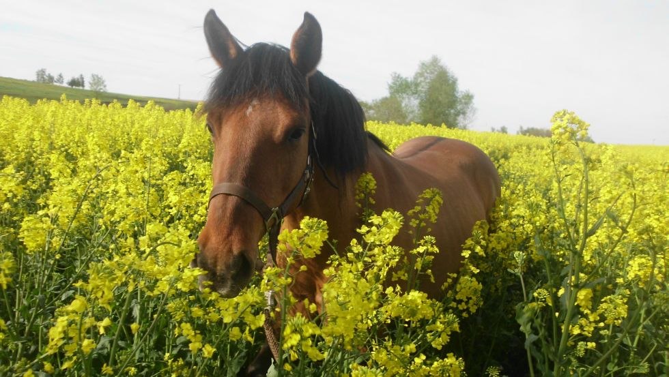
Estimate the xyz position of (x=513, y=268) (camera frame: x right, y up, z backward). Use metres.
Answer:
(1.47, -0.66, -3.33)

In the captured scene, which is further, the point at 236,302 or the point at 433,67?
the point at 433,67

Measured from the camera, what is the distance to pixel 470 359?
2980mm

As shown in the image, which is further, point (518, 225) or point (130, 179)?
point (518, 225)

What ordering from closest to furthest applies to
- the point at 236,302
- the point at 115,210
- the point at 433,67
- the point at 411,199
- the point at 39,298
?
the point at 236,302 → the point at 39,298 → the point at 115,210 → the point at 411,199 → the point at 433,67

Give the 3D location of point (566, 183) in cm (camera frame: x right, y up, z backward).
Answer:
(283, 6, -495)

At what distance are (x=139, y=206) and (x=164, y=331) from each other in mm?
772

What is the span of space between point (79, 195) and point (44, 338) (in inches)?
31.7

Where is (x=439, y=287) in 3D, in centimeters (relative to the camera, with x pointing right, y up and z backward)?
(85, -80, -327)

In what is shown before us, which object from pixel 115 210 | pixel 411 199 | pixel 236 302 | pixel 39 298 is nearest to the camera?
pixel 236 302

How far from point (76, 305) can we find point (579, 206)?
6.23ft

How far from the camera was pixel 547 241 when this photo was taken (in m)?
3.48

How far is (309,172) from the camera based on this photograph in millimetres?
2137

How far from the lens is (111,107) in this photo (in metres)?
13.3

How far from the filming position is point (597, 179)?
637cm

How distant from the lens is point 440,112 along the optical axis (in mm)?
50500

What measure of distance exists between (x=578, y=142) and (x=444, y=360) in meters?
1.07

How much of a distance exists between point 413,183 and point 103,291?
2501 mm

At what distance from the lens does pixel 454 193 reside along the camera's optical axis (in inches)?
154

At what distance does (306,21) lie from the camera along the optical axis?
218 centimetres

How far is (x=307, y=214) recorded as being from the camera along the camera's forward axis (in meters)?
2.29

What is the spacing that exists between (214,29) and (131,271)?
1553 mm

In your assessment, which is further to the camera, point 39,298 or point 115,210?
point 115,210
